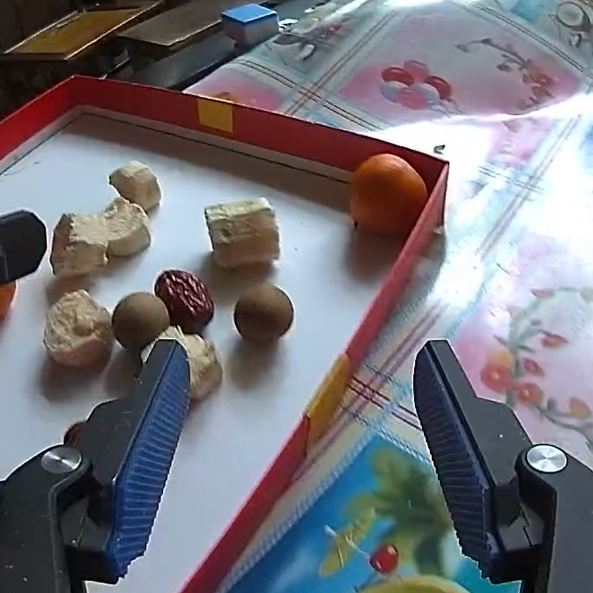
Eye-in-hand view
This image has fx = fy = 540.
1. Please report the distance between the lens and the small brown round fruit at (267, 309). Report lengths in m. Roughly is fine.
~0.20 m.
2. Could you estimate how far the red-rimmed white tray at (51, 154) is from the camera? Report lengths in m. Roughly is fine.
~0.32 m.
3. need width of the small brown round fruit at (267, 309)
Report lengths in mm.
~22 mm.
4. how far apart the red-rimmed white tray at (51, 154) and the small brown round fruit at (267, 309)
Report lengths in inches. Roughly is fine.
~8 in.
